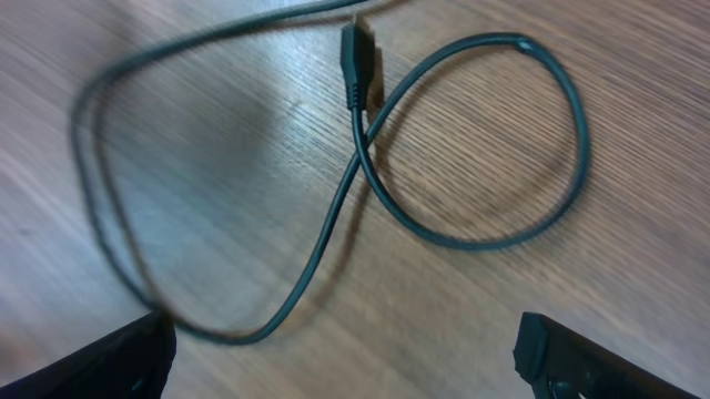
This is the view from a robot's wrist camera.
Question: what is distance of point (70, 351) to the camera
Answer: ~24.3cm.

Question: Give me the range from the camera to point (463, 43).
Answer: ~18.7cm.

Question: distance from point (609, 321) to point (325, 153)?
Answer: ~16.6cm.

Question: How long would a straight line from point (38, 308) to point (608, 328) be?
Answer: ~35.2cm.

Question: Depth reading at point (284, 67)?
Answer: ~21.0cm.

